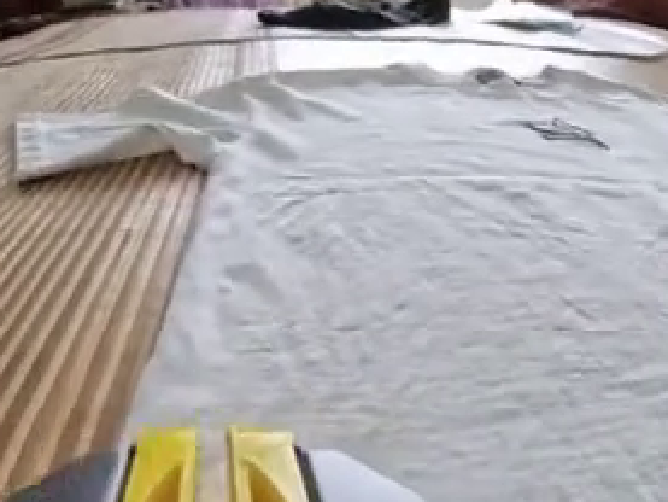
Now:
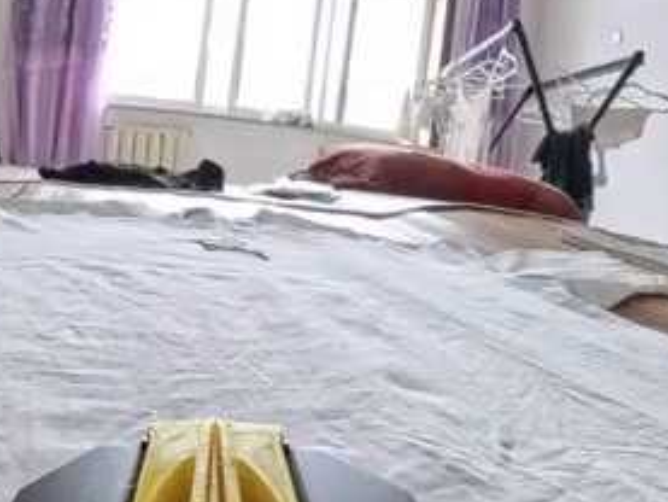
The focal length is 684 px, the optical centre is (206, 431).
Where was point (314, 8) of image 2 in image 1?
out of view
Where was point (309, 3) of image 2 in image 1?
out of view
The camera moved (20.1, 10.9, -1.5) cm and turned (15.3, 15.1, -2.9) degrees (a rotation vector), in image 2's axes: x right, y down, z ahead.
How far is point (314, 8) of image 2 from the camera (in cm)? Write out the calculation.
In image 1: out of view, so can't triangulate
Estimated depth ≈ 478.5 cm
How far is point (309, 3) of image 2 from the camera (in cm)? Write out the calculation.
In image 1: out of view, so can't triangulate
Estimated depth ≈ 477.1 cm
